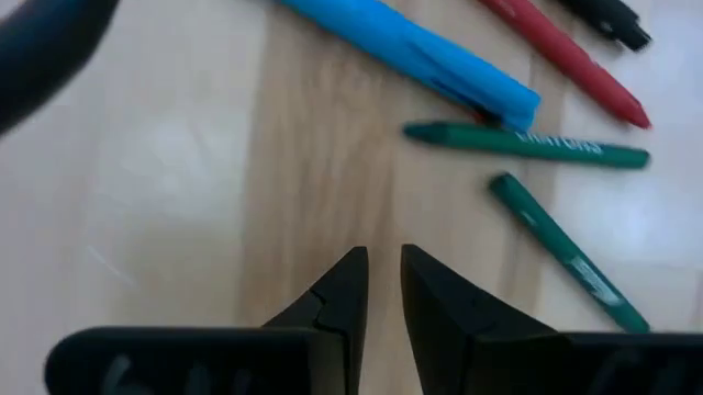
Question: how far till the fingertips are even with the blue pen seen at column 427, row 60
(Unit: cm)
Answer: 1.7

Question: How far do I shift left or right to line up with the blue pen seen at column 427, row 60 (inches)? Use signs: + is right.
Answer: 0.5

